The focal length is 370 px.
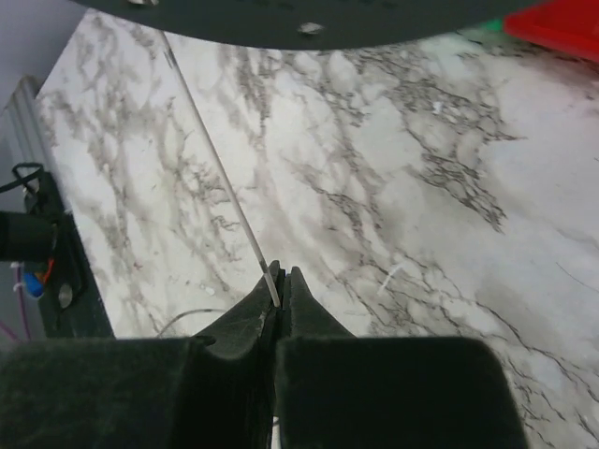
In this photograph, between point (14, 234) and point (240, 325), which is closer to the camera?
point (240, 325)

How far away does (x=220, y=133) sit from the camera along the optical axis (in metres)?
0.35

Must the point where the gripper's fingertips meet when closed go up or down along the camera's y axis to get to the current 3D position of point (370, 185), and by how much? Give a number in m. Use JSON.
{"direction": "up", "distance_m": 0.050}

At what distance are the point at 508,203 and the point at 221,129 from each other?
254 millimetres

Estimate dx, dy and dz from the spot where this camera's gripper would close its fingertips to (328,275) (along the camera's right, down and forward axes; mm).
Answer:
(25, 17, 132)

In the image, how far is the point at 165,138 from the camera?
393mm

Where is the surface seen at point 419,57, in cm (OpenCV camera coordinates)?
(8.3, -12.0, 25.7)

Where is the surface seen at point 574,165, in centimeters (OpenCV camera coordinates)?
(15.5, -3.5, 20.6)

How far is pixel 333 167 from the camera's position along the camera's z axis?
0.29m

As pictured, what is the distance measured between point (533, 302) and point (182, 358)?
0.23 meters

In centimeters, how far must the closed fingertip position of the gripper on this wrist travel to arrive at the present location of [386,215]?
13.3

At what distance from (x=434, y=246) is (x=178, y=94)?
30.6 cm

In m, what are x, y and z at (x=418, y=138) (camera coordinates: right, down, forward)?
(0.081, -0.061, 0.253)

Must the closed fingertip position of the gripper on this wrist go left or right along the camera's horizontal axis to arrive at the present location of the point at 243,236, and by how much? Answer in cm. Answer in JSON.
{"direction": "left", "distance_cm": 4.6}

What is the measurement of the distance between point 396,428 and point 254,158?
313mm

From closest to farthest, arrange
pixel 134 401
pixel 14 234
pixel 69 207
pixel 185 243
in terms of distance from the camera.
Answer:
pixel 134 401, pixel 185 243, pixel 14 234, pixel 69 207

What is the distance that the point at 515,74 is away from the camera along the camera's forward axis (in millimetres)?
225

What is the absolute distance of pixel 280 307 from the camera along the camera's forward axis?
100 mm

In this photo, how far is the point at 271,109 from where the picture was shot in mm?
321

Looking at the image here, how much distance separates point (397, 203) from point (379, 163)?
0.03m

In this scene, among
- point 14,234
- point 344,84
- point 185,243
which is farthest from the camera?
point 14,234

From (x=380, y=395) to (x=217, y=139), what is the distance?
1.142 feet

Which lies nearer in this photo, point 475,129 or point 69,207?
point 475,129

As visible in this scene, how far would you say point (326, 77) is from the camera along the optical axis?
11.65 inches

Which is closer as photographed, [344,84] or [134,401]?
[134,401]

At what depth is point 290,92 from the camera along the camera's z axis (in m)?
0.31

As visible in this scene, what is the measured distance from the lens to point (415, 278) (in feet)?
0.81
